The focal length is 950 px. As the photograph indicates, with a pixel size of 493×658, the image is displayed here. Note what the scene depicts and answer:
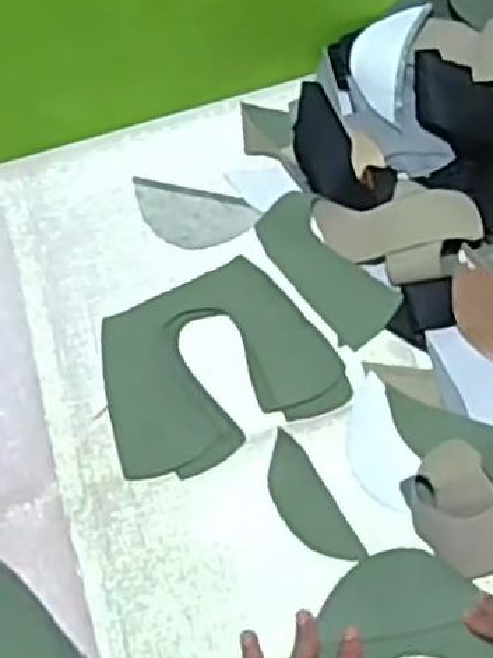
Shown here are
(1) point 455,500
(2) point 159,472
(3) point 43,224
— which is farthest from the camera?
(3) point 43,224

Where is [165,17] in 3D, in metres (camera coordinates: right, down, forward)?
(-0.060, -0.229, 0.681)

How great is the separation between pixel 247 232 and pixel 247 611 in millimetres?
271

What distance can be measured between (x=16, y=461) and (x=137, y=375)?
0.333 feet

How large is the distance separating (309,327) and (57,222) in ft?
0.720

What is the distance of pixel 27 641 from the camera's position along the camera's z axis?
637 mm

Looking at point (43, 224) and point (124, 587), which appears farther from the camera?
point (43, 224)

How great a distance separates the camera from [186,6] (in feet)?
2.204

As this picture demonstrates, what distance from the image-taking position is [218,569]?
2.135ft

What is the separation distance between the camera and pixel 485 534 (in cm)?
60.8

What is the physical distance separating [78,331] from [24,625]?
20.3 cm

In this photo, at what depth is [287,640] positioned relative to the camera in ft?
2.066

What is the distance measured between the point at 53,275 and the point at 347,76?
278 mm

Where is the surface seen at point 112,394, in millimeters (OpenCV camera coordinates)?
(-94, 45, 694)

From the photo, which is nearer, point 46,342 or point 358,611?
point 358,611

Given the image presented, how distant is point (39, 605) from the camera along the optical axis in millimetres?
647

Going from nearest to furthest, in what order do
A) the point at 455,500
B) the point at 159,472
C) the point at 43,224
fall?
1. the point at 455,500
2. the point at 159,472
3. the point at 43,224

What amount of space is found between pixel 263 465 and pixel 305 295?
129 millimetres

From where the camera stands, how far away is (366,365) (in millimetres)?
683

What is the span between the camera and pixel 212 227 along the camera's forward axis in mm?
737

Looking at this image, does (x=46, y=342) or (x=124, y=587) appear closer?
(x=124, y=587)

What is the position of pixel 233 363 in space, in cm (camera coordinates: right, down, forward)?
(-0.8, 2.4, 69.6)

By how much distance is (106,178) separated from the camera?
30.12 inches
